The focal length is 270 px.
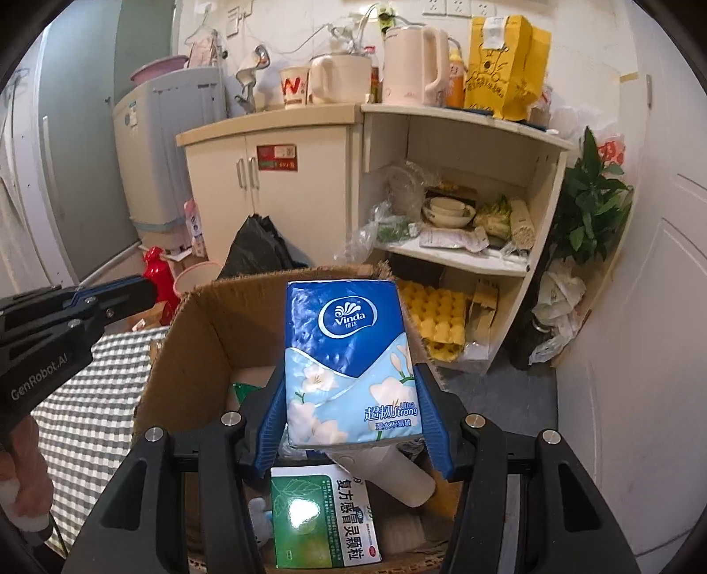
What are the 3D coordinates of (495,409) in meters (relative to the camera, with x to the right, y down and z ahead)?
(0.484, 0.383, 0.784)

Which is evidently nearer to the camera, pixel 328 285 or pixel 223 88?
pixel 328 285

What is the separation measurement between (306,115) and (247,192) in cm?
33.7

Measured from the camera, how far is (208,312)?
287mm

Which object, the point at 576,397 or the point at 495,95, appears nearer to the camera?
the point at 495,95

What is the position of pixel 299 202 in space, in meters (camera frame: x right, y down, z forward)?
(-0.148, -0.260, 0.713)

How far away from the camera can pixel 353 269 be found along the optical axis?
29.3 cm

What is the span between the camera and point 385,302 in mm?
120

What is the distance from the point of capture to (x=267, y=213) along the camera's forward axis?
2.574 feet

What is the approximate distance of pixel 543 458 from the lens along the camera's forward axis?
0.05 meters

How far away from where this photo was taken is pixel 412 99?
20.26 inches

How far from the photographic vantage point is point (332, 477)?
17.9cm

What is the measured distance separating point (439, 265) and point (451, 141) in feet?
1.57

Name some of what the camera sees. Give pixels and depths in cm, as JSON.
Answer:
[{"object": "cardboard box", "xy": [207, 318], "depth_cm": 29.0}, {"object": "blue Vinda tissue pack", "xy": [348, 361], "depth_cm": 10.2}]

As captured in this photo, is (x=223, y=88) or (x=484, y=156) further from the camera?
(x=223, y=88)

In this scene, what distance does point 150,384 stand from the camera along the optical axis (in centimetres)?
16.7

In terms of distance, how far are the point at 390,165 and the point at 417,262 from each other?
44.8cm

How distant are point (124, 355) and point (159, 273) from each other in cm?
78.9
